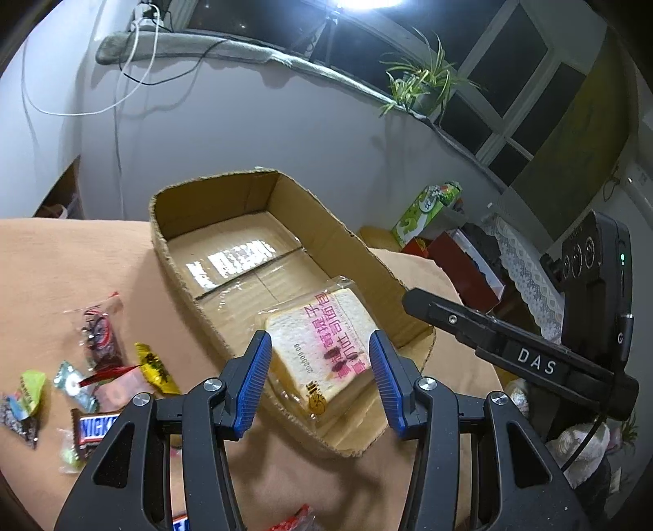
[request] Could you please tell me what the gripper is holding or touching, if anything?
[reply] The gripper does not appear to be holding anything.
[request] From this vantage point, how far off is the wrapped bread slice at column 327, row 351?
[reply] It's roughly 18.5 cm from the lens.
[request] Assess if the surface at column 493, row 189 is at a larger distance from the camera than the cardboard box at column 245, row 196. Write 1 for yes and 0 for no.
[reply] 1
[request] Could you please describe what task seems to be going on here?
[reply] The robot seems to be picking up or placing packaged food items on the table and in an open container.
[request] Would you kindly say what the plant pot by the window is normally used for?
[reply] It is normally used for growing a plant.
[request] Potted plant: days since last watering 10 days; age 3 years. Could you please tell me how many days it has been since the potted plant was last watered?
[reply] 10 days
